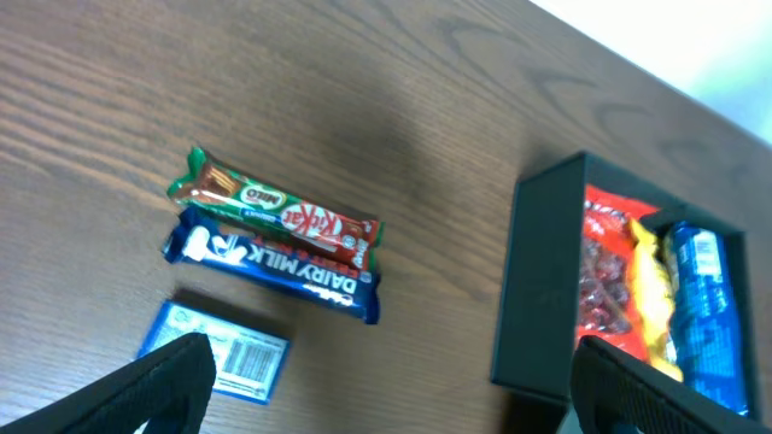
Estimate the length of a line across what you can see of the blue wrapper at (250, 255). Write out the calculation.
Actual span ≈ 13.5 cm
Edges: (172, 231), (376, 295)
Span in pixels = sqrt((376 - 172)^2 + (295 - 231)^2) = 214 px
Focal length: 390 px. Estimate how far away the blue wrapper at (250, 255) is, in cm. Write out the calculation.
Depth = focal length * actual span / span in pixels = 390 * 13.5 / 214 = 24.6 cm
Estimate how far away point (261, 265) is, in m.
0.247
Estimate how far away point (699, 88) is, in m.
0.522
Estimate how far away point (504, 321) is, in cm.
31.7
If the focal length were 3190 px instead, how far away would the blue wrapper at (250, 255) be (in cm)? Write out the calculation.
Depth = focal length * actual span / span in pixels = 3190 * 13.5 / 214 = 201.2 cm
